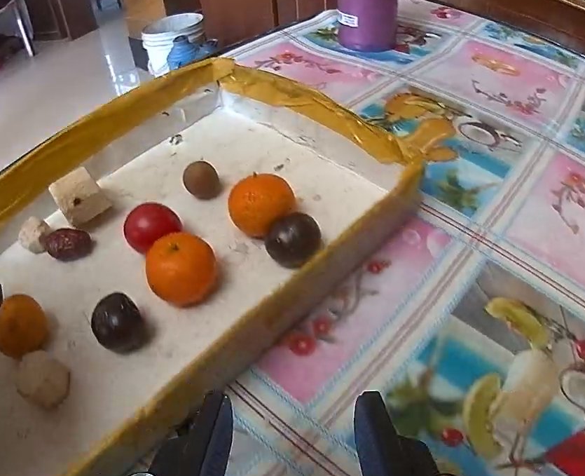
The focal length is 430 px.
Camera-to-spot at pixel (443, 102) range (mm)? Format: JSON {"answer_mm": 337}
What's the difference between how far the spot at pixel (183, 63) is and how far the spot at pixel (524, 451) is from the camera (mm)? Format: JSON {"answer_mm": 1439}
Report the depth difference of the spot at pixel (122, 148) with respect to the spot at pixel (566, 428). Answer in mm. Format: JSON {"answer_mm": 133}
What's the as-the-crow-flies distance from the spot at pixel (122, 148) to the spot at pixel (78, 39) (mm)? Format: JSON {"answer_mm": 3597}
Is the spot at pixel (78, 39) nearer to the point the photo was taken from than the spot at pixel (522, 34)? Format: JSON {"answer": false}
How much is the distance from the spot at pixel (183, 63) to the spot at pixel (524, 451) (mm)? Format: JSON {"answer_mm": 1724}
What is the direct line distance between the spot at pixel (522, 34) and the spot at pixel (566, 428) (mm)? Format: JSON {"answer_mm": 455}
